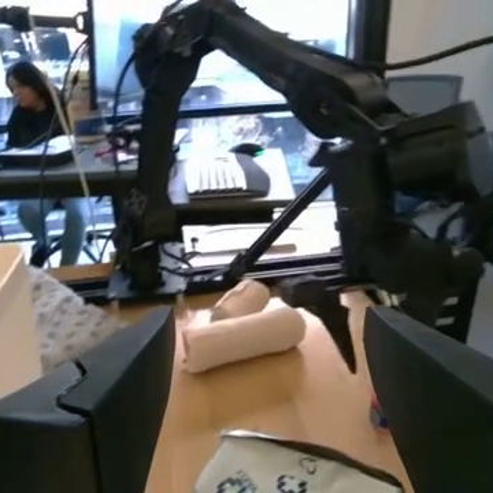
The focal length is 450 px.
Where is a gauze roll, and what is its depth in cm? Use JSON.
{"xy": [229, 341], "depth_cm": 55.0}
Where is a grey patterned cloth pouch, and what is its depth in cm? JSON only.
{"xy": [73, 323], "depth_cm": 58.9}
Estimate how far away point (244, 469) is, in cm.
36.2
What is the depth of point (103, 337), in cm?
57.2
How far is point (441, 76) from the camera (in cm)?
240.9
